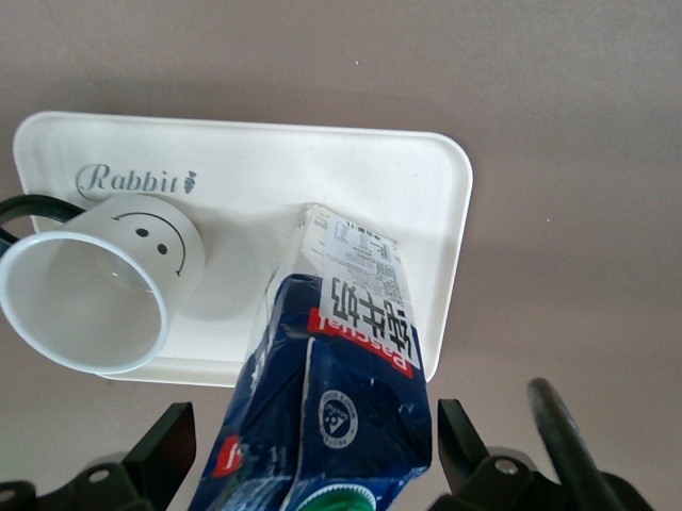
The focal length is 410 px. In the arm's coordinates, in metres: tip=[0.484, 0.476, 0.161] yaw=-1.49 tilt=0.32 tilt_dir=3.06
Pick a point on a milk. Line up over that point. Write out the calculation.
Milk: at (336, 384)
Spot straight below the gripper: (337, 247)
Gap right in the picture: about 0.009 m
Gap up in the picture: about 0.022 m (measured in the arm's xy plane; from this camera angle, the point appears below the landing spot)
Picture right, in the arm's axes = (cos(yaw), sin(yaw)) = (cos(-1.49), sin(-1.49)) = (0.081, -0.997)
Picture up, in the arm's axes = (-sin(yaw), cos(yaw)) = (0.997, 0.081)
Move = gap right * picture right + gap up * picture up = 0.009 * (0.081, -0.997) + 0.022 * (0.997, 0.081) = (0.023, -0.007) m
Target = tip + move = (0.484, 0.476) + (0.023, -0.007) = (0.507, 0.469) m
Length of the move = sqrt(0.023^2 + (-0.007)^2) = 0.024 m
Lined up already (within 0.02 m)? 0.024 >= 0.02, so no
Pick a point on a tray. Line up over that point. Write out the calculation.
Tray: at (321, 160)
Spot straight below the gripper: (337, 247)
Gap right in the picture: about -0.010 m
Gap up in the picture: about 0.065 m
Picture right, in the arm's axes = (cos(yaw), sin(yaw)) = (cos(-1.49), sin(-1.49)) = (0.081, -0.997)
Picture up, in the arm's axes = (-sin(yaw), cos(yaw)) = (0.997, 0.081)
Move = gap right * picture right + gap up * picture up = -0.010 * (0.081, -0.997) + 0.065 * (0.997, 0.081) = (0.064, 0.015) m
Target = tip + move = (0.484, 0.476) + (0.064, 0.015) = (0.548, 0.491) m
Length of the move = sqrt(0.064^2 + 0.015^2) = 0.066 m
Lined up already (within 0.02 m)? 0.066 >= 0.02, so no
